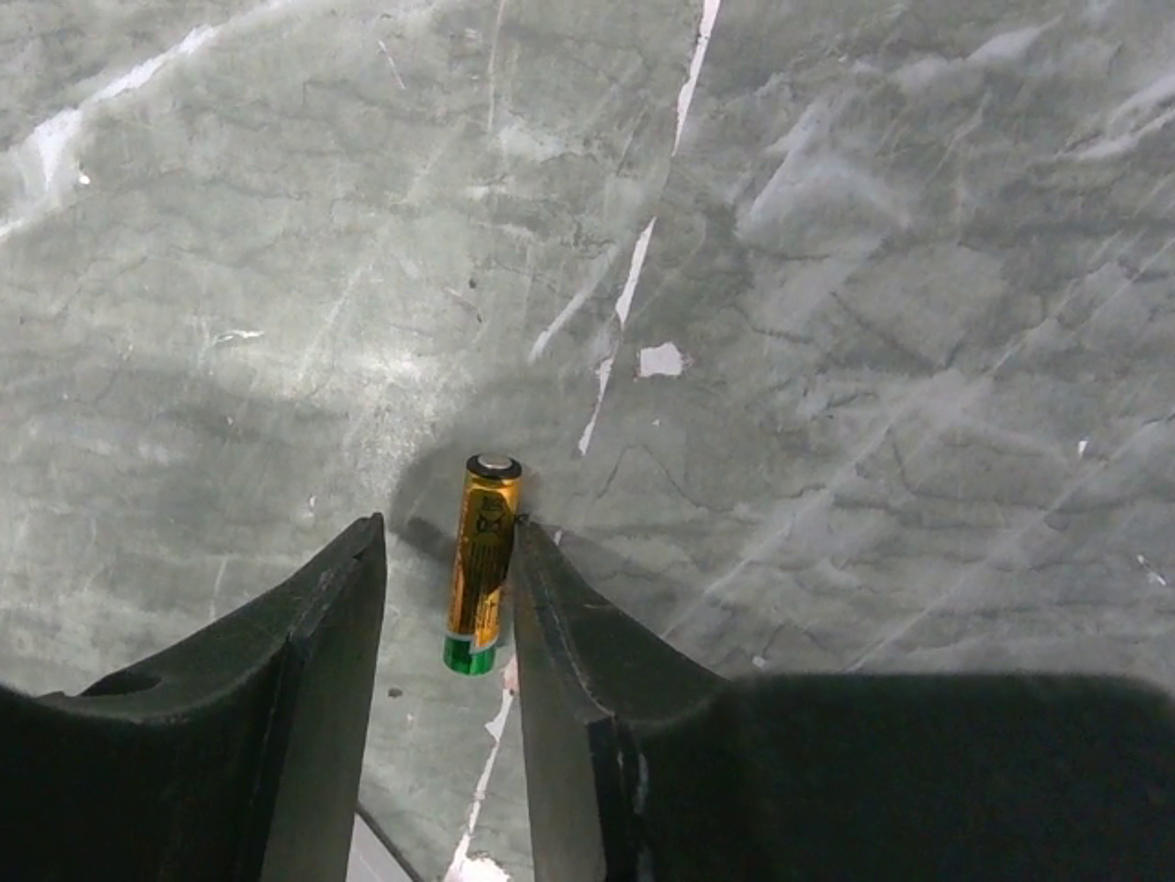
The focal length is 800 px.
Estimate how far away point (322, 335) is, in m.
0.151
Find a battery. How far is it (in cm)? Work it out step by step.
Location: (492, 487)
Opposite edges: (469, 672), (496, 455)
Span in the image = √((496 - 469)² + (672 - 455)²) = 219 px
True span ≈ 4.4 cm
Distance = focal length · true span / span in the image = 800 · 4.4 / 219 = 16.1 cm
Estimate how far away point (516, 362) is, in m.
0.144
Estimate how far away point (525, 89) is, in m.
0.130
